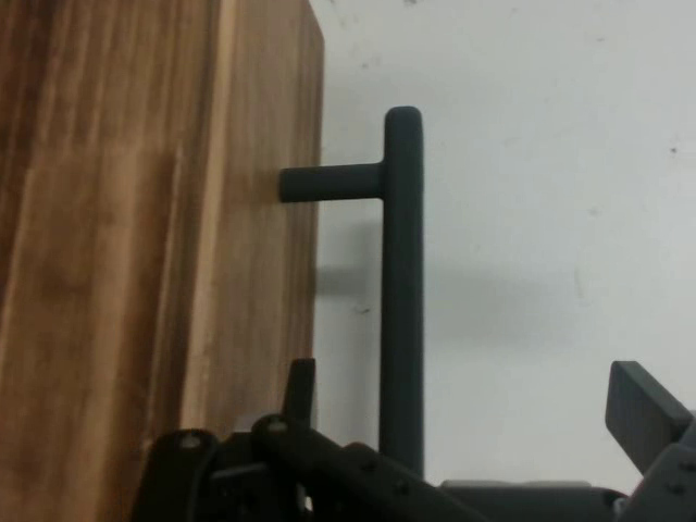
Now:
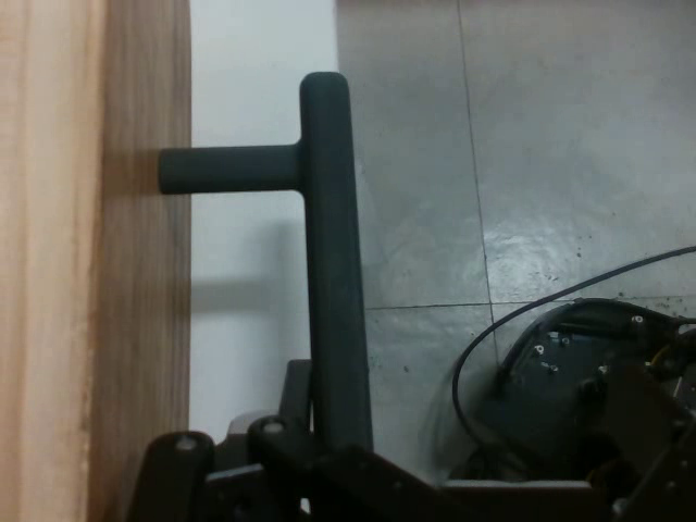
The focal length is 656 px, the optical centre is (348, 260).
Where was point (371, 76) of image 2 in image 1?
out of view
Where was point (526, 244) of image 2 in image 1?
out of view
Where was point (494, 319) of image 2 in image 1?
out of view
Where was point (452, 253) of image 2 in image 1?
out of view
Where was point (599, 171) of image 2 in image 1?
out of view
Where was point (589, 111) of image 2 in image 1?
out of view
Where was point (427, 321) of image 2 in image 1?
out of view
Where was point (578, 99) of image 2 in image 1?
out of view
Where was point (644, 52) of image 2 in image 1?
out of view
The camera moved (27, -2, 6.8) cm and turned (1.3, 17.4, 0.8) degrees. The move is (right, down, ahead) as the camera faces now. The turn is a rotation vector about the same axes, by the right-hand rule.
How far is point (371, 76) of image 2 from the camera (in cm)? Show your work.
Same point in image 1: out of view, so can't triangulate
Depth by eye ≈ 91.0 cm
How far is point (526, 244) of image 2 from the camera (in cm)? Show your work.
Same point in image 1: out of view, so can't triangulate
Depth by eye ≈ 85.8 cm
